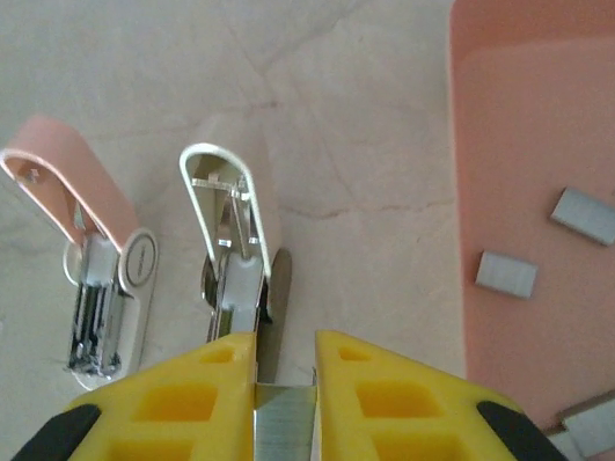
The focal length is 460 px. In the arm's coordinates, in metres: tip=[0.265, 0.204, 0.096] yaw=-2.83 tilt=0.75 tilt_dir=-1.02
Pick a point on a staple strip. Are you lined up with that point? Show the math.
Staple strip: pixel (285, 422)
Spot straight below the gripper: (332, 333)
Gap right in the image ≈ -0.001 m
Gap up in the image ≈ -0.014 m
Image right, in the arm's axes = (cos(yaw), sin(yaw)) = (cos(-2.83), sin(-2.83)) = (-0.952, -0.307)
Image up, in the arm's axes = (-sin(yaw), cos(yaw)) = (0.307, -0.952)
Move = gap right · image right + gap up · image up = -0.001 · (-0.952, -0.307) + (-0.014) · (0.307, -0.952) = (-0.003, 0.014) m
New position = tip + move = (0.265, 0.204) + (-0.003, 0.014) = (0.262, 0.218) m
Length of the move = √((-0.003)² + 0.014²) = 0.014 m
Lined up (within 0.02 m)? 0.014 < 0.02, so yes
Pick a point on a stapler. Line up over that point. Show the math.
Stapler: pixel (87, 258)
Spot straight below the gripper: (332, 333)
Gap right in the image ≈ -0.092 m
Gap up in the image ≈ 0.028 m
Image right, in the arm's axes = (cos(yaw), sin(yaw)) = (cos(-2.83), sin(-2.83)) = (-0.952, -0.307)
Image up, in the arm's axes = (-sin(yaw), cos(yaw)) = (0.307, -0.952)
Move = gap right · image right + gap up · image up = -0.092 · (-0.952, -0.307) + 0.028 · (0.307, -0.952) = (0.096, 0.002) m
New position = tip + move = (0.265, 0.204) + (0.096, 0.002) = (0.361, 0.206) m
Length of the move = √(0.096² + 0.002²) = 0.096 m
Lined up already (within 0.02 m)? 0.096 ≥ 0.02, so no
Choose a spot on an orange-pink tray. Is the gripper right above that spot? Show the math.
Orange-pink tray: pixel (537, 126)
Spot straight below the gripper: (332, 333)
Gap right in the image ≈ 0.080 m
Gap up in the image ≈ 0.073 m
Image right, in the arm's axes = (cos(yaw), sin(yaw)) = (cos(-2.83), sin(-2.83)) = (-0.952, -0.307)
Image up, in the arm's axes = (-sin(yaw), cos(yaw)) = (0.307, -0.952)
Move = gap right · image right + gap up · image up = 0.080 · (-0.952, -0.307) + 0.073 · (0.307, -0.952) = (-0.054, -0.094) m
New position = tip + move = (0.265, 0.204) + (-0.054, -0.094) = (0.211, 0.110) m
Length of the move = √((-0.054)² + (-0.094)²) = 0.108 m
Lined up (within 0.02 m)? 0.108 ≥ 0.02, so no
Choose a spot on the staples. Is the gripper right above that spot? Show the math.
Staples: pixel (586, 216)
Spot straight below the gripper: (332, 333)
Gap right in the image ≈ 0.090 m
Gap up in the image ≈ 0.038 m
Image right, in the arm's axes = (cos(yaw), sin(yaw)) = (cos(-2.83), sin(-2.83)) = (-0.952, -0.307)
Image up, in the arm's axes = (-sin(yaw), cos(yaw)) = (0.307, -0.952)
Move = gap right · image right + gap up · image up = 0.090 · (-0.952, -0.307) + 0.038 · (0.307, -0.952) = (-0.074, -0.064) m
New position = tip + move = (0.265, 0.204) + (-0.074, -0.064) = (0.191, 0.140) m
Length of the move = √((-0.074)² + (-0.064)²) = 0.098 m
Lined up (within 0.02 m)? 0.098 ≥ 0.02, so no
